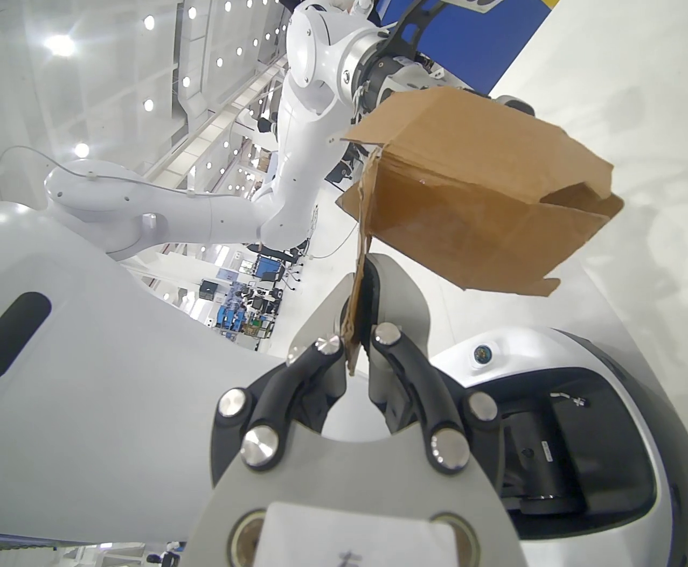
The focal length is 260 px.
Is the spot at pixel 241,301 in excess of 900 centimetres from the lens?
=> no
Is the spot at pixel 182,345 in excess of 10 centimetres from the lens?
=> yes
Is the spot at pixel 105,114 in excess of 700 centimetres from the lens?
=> no
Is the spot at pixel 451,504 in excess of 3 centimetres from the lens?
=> yes
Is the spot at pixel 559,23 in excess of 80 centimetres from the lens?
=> no
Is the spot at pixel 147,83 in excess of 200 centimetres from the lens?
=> yes
